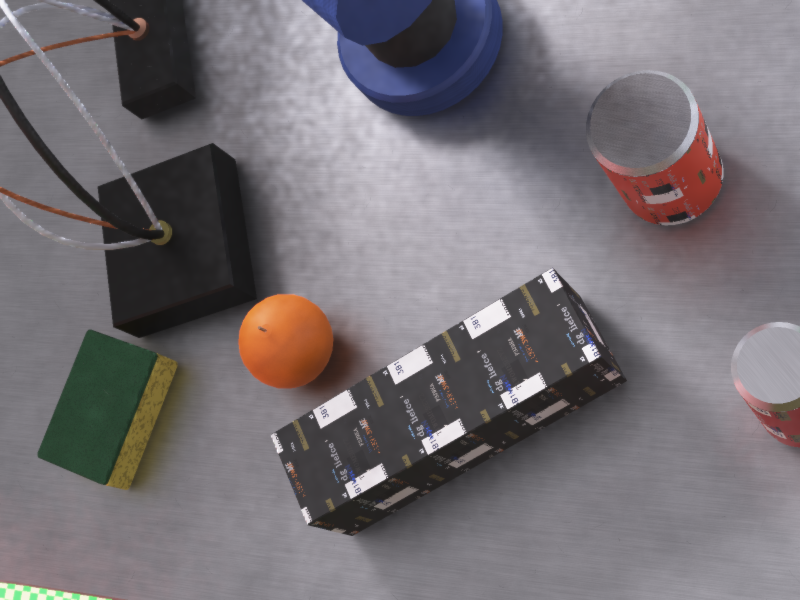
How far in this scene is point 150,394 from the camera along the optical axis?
40.71 inches

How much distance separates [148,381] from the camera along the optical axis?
1.029 metres

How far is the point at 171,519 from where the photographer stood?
1023 mm

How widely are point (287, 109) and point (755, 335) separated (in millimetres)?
482

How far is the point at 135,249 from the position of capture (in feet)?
3.457

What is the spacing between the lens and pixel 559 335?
85.9 cm

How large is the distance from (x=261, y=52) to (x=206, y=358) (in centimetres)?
26.9

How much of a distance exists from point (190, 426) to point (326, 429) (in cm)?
17.6

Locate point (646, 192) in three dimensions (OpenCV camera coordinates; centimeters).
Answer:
(16.4, -7.2, 86.4)

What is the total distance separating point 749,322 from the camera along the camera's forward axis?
2.923 ft

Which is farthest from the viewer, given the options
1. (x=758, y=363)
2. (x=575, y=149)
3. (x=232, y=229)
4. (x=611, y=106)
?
(x=232, y=229)

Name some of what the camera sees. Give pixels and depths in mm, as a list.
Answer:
- can (655, 147): 833 mm
- box (447, 406): 876 mm

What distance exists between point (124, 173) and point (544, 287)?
13.29 inches

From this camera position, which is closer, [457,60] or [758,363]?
[758,363]

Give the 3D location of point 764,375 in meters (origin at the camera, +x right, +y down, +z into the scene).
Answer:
(0.209, 0.043, 0.745)

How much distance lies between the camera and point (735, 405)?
34.63 inches

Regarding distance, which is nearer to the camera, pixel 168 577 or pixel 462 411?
pixel 462 411

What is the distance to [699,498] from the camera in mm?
872
